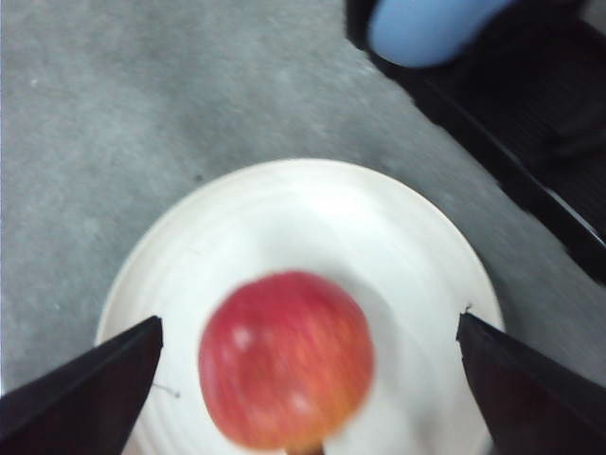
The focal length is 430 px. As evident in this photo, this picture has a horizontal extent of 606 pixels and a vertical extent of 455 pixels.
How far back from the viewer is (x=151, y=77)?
31.1cm

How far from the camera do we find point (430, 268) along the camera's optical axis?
0.227 metres

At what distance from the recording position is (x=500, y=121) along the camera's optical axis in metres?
0.249

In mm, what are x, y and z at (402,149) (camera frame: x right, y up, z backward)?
(58, 49, -270)

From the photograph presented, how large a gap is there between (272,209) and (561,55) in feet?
0.652

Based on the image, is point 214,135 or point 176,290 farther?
point 214,135

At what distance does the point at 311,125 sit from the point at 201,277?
121mm

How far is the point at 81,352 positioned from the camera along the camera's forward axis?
0.796 ft

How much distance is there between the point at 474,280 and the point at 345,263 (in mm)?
70

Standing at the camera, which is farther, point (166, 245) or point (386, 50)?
point (166, 245)

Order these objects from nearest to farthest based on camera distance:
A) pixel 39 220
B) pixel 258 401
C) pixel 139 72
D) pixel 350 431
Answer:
pixel 258 401, pixel 350 431, pixel 39 220, pixel 139 72

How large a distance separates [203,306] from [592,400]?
0.197 metres

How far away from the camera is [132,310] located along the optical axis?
23.1 centimetres

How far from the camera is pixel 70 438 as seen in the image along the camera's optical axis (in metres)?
0.080

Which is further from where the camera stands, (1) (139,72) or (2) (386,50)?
(1) (139,72)

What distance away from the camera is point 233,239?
0.253 meters

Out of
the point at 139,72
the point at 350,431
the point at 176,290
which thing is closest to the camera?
the point at 350,431

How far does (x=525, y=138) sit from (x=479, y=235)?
60 millimetres

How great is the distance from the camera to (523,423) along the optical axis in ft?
0.297

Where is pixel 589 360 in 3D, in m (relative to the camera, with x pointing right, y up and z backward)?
(0.139, -0.067, -0.215)

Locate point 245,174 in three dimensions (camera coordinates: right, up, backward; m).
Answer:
(-0.038, 0.030, -0.250)

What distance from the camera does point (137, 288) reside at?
0.234 metres

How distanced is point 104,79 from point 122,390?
0.928 ft
